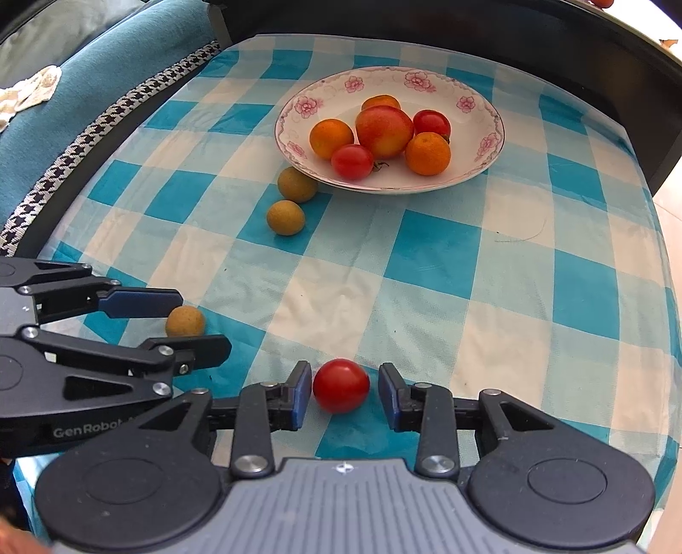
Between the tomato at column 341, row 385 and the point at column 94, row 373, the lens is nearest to the point at column 94, row 373.
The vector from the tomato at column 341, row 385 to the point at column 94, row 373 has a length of 4.0 inches.
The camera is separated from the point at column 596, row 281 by 6.7 inches.
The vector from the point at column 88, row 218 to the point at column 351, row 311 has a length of 11.8 inches.
